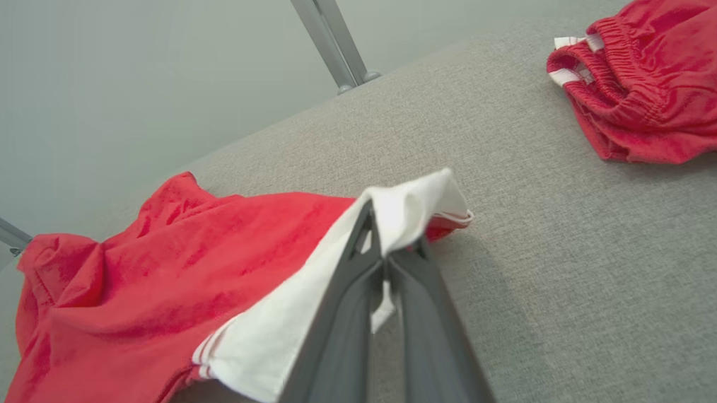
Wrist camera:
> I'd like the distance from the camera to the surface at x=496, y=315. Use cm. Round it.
roughly 18 cm
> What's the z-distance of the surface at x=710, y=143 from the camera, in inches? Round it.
roughly 7 in
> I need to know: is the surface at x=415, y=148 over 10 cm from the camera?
yes
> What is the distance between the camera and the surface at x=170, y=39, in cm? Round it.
roughly 60 cm
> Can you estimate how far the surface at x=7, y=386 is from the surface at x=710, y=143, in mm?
roughly 570 mm
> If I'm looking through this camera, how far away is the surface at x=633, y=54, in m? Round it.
roughly 0.22 m
